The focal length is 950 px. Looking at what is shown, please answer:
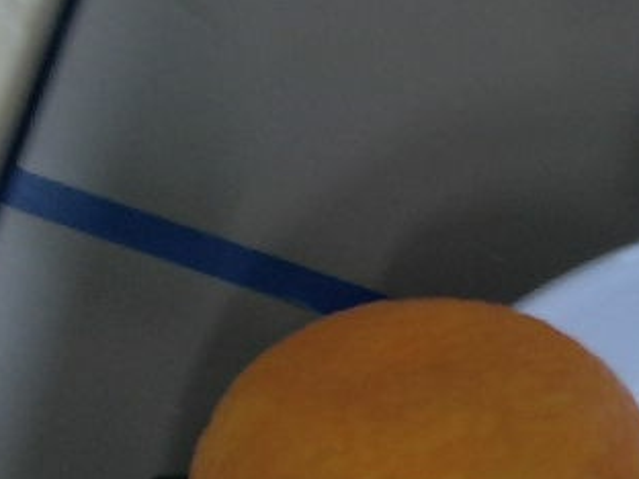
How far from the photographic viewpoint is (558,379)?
13.6 centimetres

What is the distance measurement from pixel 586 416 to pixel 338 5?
0.432 ft

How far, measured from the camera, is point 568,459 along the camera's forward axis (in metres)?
0.127

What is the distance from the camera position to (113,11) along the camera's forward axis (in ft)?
0.758

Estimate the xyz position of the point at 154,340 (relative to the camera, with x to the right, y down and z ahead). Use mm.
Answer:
(-42, 26, 247)

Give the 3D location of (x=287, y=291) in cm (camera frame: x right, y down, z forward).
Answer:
(-0.8, 1.3, 24.3)

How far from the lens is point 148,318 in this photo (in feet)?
0.805

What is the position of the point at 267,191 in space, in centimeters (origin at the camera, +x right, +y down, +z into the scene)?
(-1.3, -1.2, 24.0)

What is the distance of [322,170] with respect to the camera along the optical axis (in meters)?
0.238

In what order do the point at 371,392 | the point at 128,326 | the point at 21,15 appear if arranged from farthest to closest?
the point at 128,326 → the point at 21,15 → the point at 371,392

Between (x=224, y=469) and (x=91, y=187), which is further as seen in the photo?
(x=91, y=187)

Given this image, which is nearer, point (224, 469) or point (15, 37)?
point (224, 469)

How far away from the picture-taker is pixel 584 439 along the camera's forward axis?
129 mm

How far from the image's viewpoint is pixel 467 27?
23.0cm

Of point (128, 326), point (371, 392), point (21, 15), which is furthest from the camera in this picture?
point (128, 326)

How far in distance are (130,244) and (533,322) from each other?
0.123 m

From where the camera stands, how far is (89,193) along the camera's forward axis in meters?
0.239

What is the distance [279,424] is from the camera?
137 mm

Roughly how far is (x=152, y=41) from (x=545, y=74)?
0.320ft

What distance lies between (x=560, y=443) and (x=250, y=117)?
132mm

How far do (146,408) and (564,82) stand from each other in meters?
0.135

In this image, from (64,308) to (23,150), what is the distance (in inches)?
1.62
